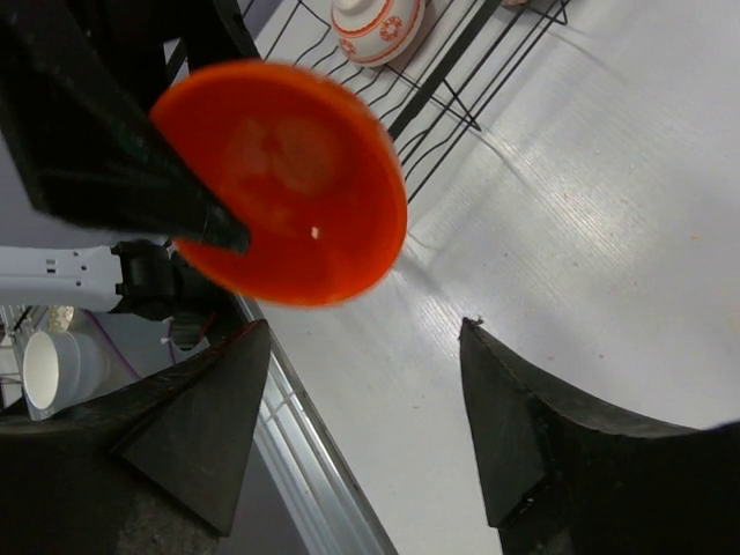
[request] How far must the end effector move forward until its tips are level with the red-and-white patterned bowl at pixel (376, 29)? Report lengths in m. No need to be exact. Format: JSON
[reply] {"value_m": 0.42}
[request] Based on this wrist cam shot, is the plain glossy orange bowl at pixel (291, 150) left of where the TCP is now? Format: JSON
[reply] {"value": true}
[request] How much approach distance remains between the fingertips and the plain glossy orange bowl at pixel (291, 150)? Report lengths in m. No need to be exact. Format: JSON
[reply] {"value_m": 0.09}
